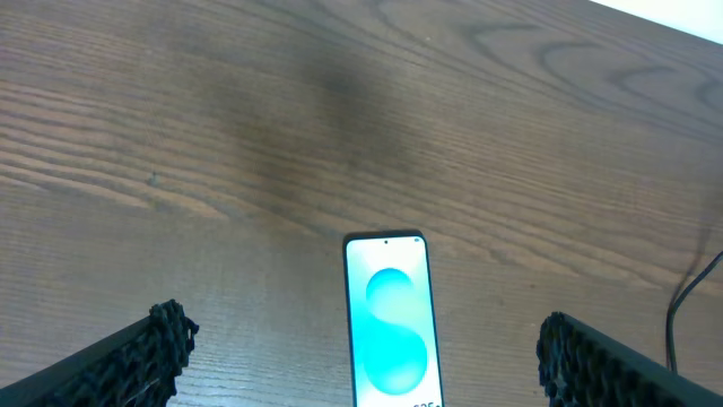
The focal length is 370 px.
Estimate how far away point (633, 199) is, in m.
0.411
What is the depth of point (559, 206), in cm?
38.5
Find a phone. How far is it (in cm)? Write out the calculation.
Pixel: (390, 304)
Edges: (348, 323), (432, 317)
Apparent span = √((432 - 348)² + (323 - 317)²) = 84 px
Physical span ≈ 7.4 cm
Distance from the camera = focal length × physical span / apparent span = 370 × 7.4 / 84 = 32.6 cm
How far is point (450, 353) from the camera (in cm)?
32.4
